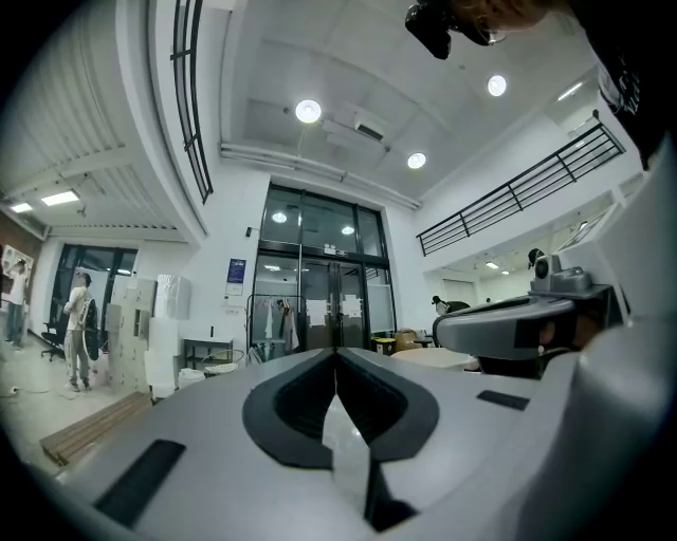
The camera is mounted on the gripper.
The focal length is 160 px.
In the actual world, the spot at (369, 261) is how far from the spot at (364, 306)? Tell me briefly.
125 centimetres or so.
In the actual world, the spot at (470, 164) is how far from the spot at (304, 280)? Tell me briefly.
592 centimetres or so.
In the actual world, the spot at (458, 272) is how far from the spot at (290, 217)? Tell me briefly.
592 centimetres or so.
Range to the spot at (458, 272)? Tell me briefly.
Looks like 501 centimetres.
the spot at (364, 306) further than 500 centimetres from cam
no
